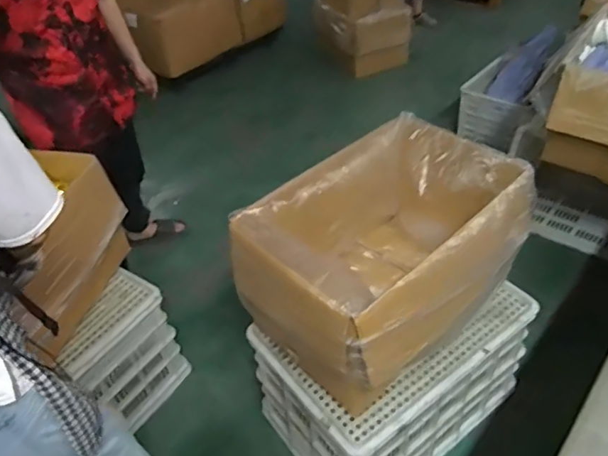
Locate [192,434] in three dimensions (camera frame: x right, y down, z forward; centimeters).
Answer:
(-36.0, 66.3, 169.3)

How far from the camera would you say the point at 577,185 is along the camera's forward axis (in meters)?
2.355

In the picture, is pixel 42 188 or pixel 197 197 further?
pixel 197 197

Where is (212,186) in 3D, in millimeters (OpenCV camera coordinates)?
(-474, -214, 2693)

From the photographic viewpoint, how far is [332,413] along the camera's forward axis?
1.266 meters

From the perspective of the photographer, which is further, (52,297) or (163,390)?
(163,390)

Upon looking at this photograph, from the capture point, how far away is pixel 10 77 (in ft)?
5.028

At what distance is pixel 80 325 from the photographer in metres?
1.505

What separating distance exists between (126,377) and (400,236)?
3.132 feet

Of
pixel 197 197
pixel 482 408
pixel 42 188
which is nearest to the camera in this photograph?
pixel 42 188

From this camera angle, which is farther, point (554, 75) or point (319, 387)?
point (554, 75)

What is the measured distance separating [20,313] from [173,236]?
1248 mm

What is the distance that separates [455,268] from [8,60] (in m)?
1.369

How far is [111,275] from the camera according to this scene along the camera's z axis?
65.01 inches

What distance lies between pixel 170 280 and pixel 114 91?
81.6 cm

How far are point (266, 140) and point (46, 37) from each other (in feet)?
4.483

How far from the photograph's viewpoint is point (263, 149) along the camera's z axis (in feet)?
8.912

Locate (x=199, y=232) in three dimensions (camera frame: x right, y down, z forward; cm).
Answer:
(-48.9, 2.1, 245.6)

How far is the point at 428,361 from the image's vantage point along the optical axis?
1.347 meters

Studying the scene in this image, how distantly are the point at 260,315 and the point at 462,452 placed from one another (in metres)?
0.803

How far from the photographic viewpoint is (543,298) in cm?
200.3

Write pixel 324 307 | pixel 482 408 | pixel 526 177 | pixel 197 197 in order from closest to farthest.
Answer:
pixel 324 307 → pixel 526 177 → pixel 482 408 → pixel 197 197

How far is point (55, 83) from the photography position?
1.588 meters
